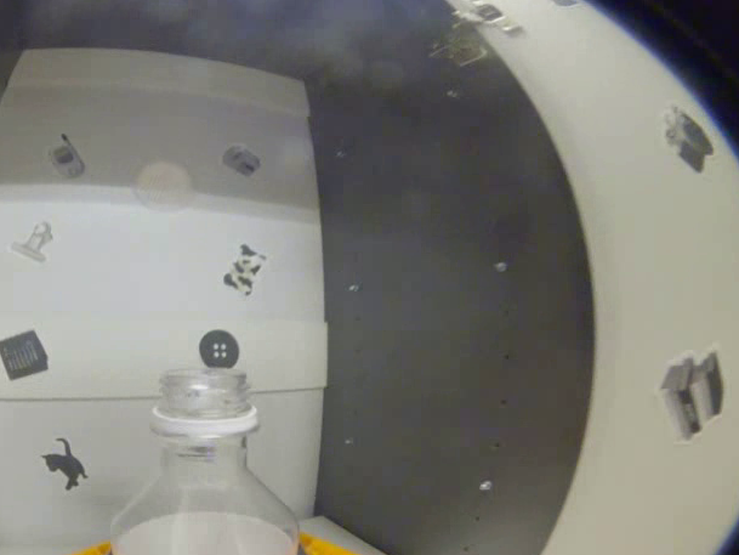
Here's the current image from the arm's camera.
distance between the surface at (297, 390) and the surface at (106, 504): 23 cm
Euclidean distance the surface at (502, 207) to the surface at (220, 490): 26 cm
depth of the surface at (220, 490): 9 cm
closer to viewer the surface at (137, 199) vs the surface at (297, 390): the surface at (137, 199)
